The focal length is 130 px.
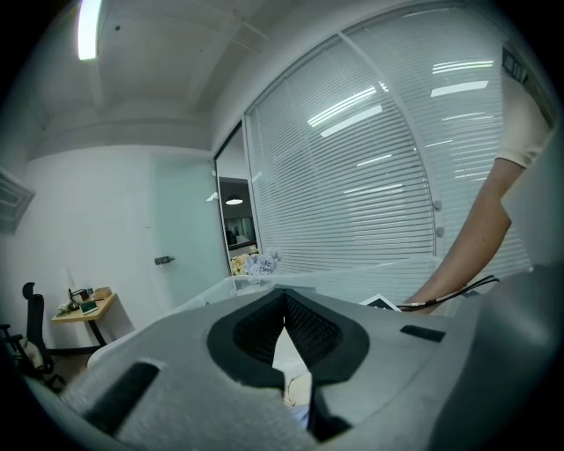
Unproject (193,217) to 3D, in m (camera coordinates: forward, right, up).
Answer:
(1.538, -1.160, 0.099)

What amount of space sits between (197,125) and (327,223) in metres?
2.50

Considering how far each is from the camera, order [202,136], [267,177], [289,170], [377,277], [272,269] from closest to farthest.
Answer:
1. [377,277]
2. [272,269]
3. [289,170]
4. [267,177]
5. [202,136]

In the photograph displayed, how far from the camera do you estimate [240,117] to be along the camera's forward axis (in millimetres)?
1155

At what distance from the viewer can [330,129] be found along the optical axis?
59.7 centimetres

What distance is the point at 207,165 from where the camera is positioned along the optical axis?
1.71m

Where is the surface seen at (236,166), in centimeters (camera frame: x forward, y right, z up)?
(168.4, -63.3, 80.8)

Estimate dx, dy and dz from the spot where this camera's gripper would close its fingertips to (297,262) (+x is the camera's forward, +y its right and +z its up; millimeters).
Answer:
(735, 87, -191)

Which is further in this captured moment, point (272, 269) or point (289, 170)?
point (289, 170)

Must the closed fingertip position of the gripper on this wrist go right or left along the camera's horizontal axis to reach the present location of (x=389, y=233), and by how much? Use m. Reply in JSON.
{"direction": "right", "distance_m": 0.444}

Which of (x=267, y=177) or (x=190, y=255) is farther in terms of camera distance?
(x=190, y=255)

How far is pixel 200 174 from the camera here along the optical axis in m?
1.63

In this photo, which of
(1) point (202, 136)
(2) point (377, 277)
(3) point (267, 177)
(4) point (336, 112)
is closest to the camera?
(2) point (377, 277)

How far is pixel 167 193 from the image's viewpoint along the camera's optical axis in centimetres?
134.4

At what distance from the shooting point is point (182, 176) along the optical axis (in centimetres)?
147.6

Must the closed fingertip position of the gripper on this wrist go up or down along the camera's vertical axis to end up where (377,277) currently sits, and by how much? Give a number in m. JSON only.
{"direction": "down", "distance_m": 0.092}

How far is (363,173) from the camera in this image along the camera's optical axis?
526 mm

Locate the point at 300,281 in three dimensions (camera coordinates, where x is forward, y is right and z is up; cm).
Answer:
(35.4, 5.1, -15.9)

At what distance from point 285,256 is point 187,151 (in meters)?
1.97

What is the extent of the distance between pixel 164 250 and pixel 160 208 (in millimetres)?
515

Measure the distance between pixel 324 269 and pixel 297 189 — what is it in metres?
0.49

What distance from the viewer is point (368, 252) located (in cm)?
54.1

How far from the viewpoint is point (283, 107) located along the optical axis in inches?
31.19

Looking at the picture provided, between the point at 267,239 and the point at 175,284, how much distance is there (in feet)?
4.44

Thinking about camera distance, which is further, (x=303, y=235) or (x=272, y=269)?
(x=303, y=235)

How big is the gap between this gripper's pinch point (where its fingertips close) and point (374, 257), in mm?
588

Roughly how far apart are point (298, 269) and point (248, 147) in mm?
1117
